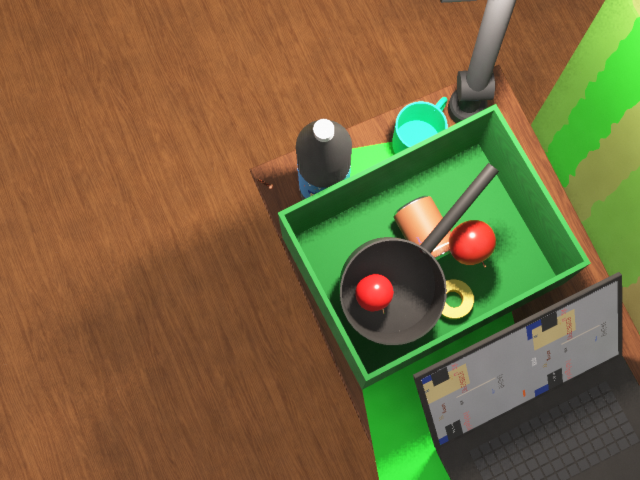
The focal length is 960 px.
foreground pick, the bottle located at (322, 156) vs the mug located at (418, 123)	the bottle
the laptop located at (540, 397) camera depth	161 cm
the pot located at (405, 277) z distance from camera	160 cm
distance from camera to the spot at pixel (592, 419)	160 cm
